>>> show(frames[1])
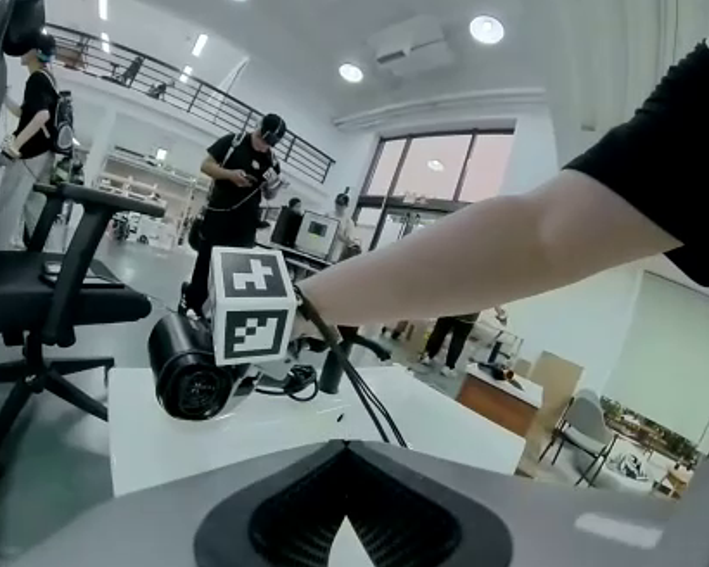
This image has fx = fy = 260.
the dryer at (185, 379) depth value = 0.19 metres
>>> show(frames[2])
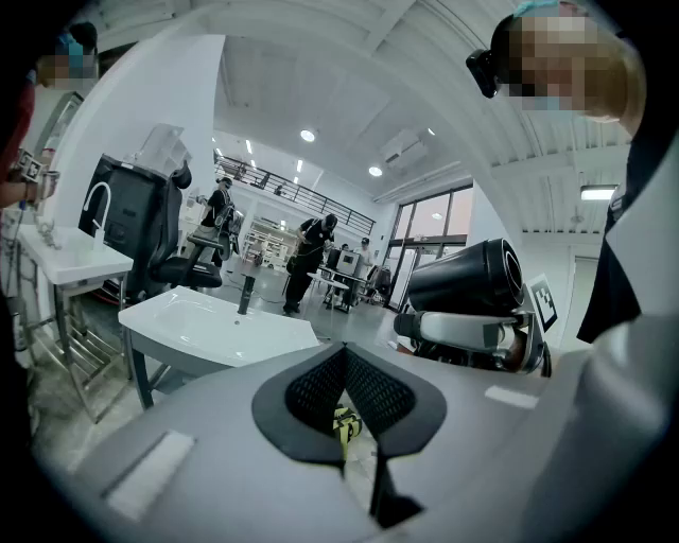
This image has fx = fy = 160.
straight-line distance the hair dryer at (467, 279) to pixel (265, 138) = 7.09 metres
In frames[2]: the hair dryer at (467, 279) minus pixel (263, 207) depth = -5.02 metres
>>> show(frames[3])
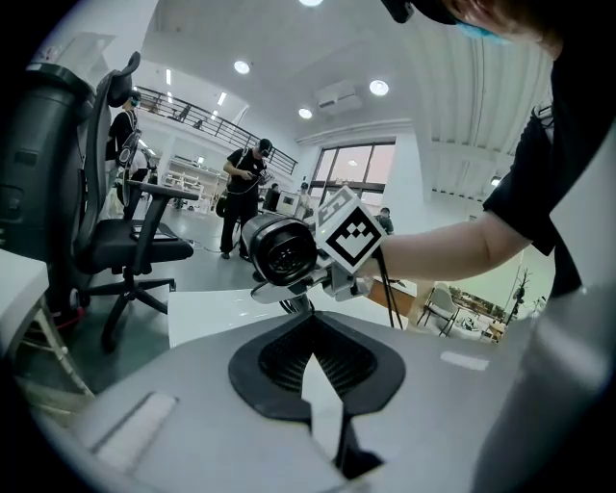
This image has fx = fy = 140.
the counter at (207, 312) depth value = 0.25 metres
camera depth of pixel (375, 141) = 4.10 metres
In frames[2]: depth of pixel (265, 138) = 4.55 metres
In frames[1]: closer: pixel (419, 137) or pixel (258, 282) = Pixel (258, 282)
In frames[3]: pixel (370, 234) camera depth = 0.15 metres
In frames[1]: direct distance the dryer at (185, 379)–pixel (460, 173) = 5.46 metres
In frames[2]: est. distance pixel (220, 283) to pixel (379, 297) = 4.91 metres
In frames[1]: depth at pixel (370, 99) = 5.51 metres
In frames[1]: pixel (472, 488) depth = 0.06 metres
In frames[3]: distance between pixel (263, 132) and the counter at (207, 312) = 6.53 metres
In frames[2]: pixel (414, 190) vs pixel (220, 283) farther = Pixel (414, 190)
